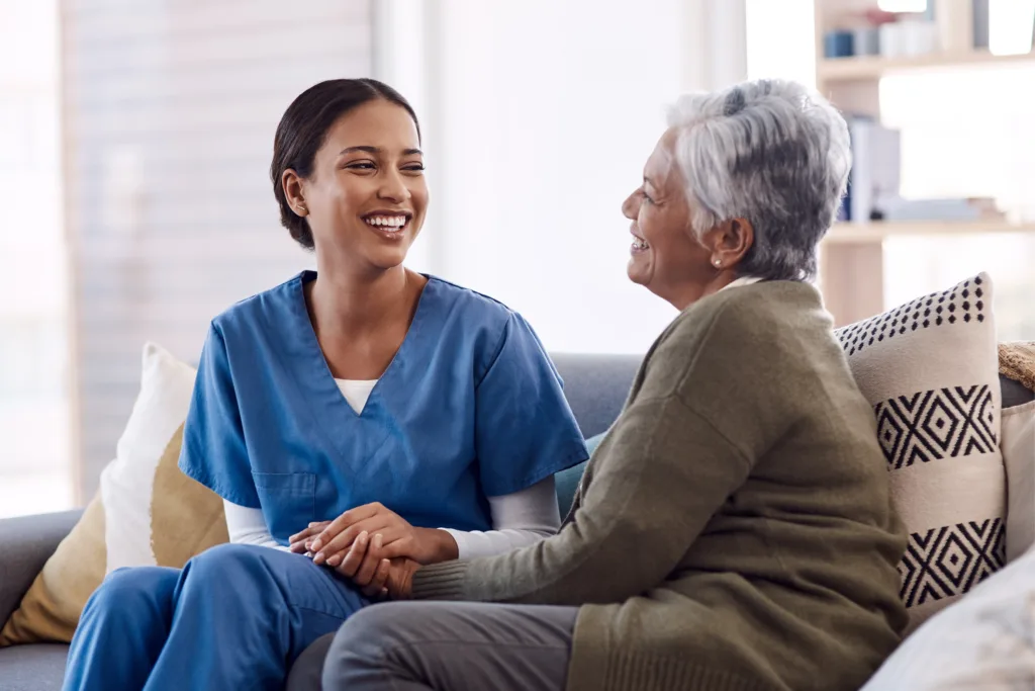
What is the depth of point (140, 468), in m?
3.358
